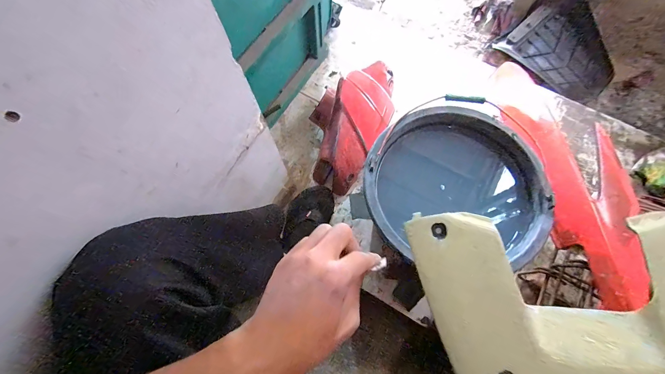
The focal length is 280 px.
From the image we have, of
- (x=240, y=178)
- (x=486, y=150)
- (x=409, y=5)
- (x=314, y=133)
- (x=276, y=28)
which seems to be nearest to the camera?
(x=240, y=178)

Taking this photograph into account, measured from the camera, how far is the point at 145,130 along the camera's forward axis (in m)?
0.256

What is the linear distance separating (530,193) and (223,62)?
20.74 inches

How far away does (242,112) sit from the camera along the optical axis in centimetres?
37.5

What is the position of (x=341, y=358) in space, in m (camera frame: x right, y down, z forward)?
(0.021, 0.394, 0.642)

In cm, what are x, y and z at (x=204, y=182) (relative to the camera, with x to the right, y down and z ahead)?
(-17.0, -0.6, 36.9)

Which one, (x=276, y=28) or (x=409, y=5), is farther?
(x=409, y=5)

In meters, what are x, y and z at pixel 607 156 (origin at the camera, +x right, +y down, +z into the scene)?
(0.505, -0.055, 0.513)

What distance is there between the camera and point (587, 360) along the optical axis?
162mm

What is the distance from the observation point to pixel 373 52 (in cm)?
88.3

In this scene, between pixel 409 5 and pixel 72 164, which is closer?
pixel 72 164

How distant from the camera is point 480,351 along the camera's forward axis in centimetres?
18.3

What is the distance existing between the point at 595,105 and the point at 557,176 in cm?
56.9

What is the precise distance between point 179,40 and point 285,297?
234 millimetres

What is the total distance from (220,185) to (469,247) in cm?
33.2

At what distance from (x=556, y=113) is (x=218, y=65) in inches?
35.58

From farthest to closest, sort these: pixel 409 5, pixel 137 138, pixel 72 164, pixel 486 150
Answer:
pixel 409 5 > pixel 486 150 > pixel 137 138 > pixel 72 164

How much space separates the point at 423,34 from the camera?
1.027 metres

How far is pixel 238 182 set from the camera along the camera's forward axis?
44.8 cm

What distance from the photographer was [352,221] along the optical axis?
707 millimetres

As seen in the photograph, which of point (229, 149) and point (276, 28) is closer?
point (229, 149)

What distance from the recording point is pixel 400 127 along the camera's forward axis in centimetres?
52.4

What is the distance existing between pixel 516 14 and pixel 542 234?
2.717 feet
